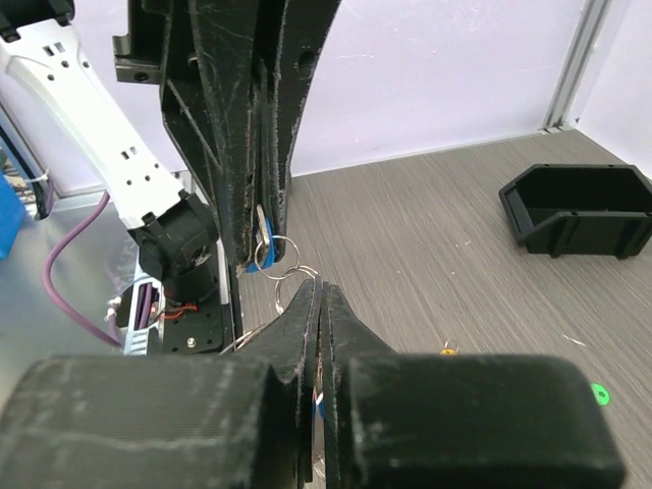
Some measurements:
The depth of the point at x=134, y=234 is 0.425 m.
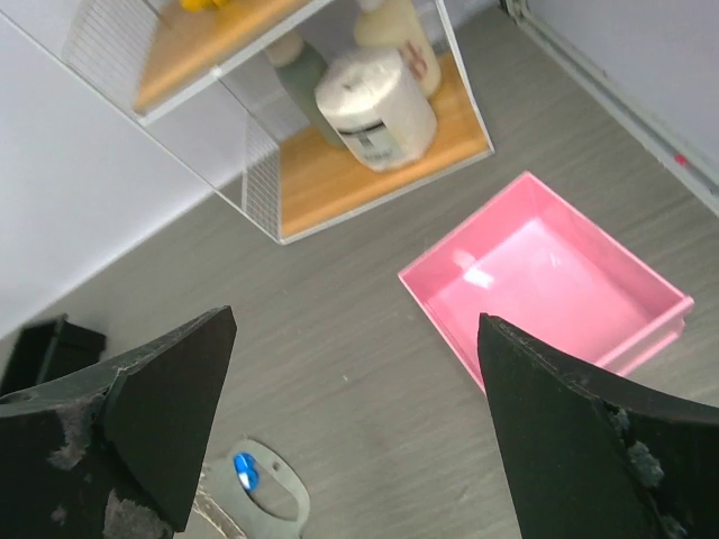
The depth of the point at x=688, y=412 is 0.064 m.
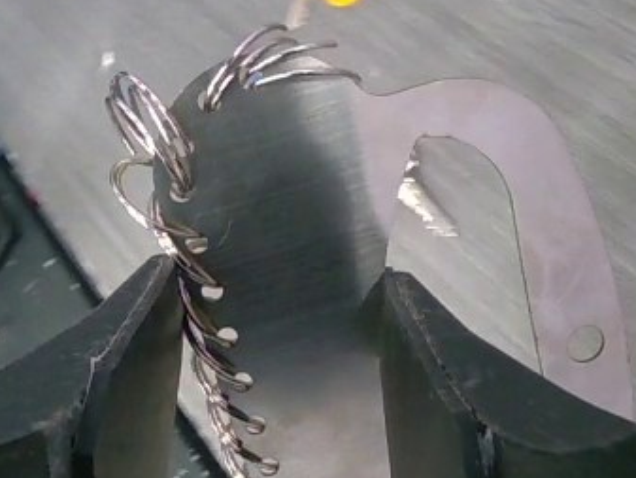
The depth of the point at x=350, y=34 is 0.339 m.
